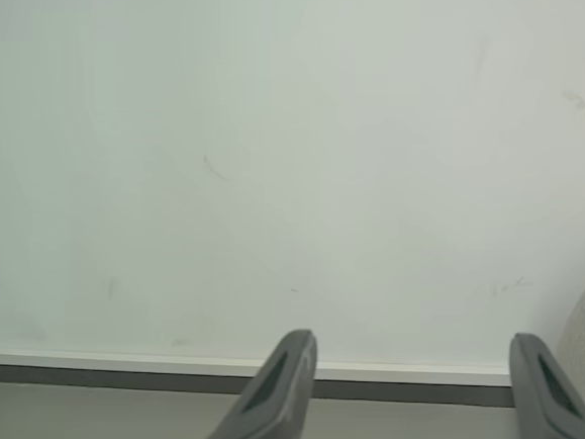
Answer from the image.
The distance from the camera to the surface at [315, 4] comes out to 54.9 cm.
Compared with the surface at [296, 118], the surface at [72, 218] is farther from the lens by 16.3 cm.
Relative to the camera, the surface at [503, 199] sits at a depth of 55.0 cm.
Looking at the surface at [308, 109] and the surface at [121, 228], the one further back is the surface at [121, 228].
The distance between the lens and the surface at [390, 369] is 68.7 cm.
